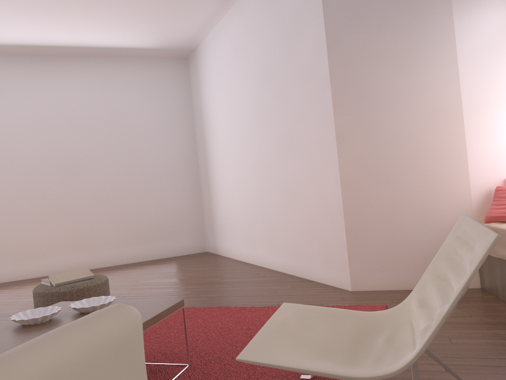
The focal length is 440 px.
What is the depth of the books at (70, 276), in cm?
377.9
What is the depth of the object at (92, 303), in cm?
242.2
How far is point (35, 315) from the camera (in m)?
2.272
